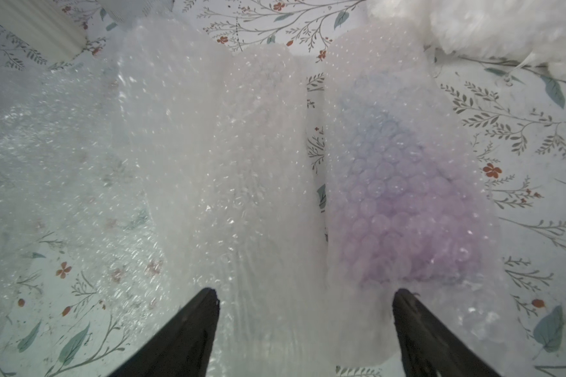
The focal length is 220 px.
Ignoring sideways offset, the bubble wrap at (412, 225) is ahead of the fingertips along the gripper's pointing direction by 2.0 cm.
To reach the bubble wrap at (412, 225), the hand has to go right.
